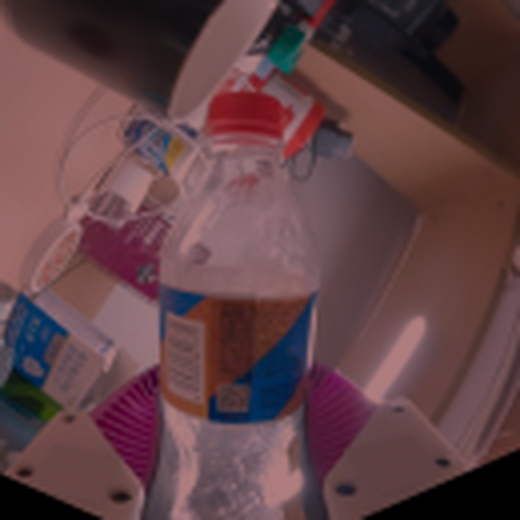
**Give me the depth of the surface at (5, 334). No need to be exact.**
34 centimeters.

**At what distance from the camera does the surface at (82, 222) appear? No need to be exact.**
42 centimeters.

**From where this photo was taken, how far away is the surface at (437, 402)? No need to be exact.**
34 centimeters.

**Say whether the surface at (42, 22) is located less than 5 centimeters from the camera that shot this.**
No.

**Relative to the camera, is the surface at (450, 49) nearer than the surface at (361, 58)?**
Yes.

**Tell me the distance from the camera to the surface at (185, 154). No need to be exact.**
35 centimeters.

